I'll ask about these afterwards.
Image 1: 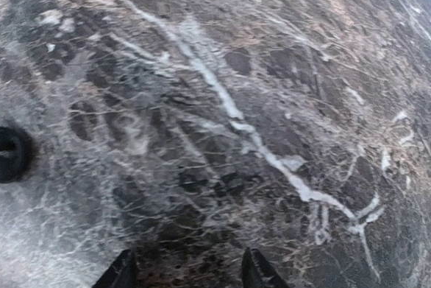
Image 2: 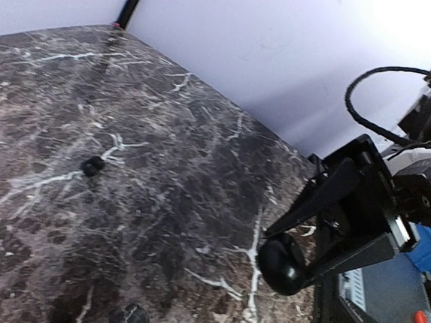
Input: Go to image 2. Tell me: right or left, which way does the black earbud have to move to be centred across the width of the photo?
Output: left
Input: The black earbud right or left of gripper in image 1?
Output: left
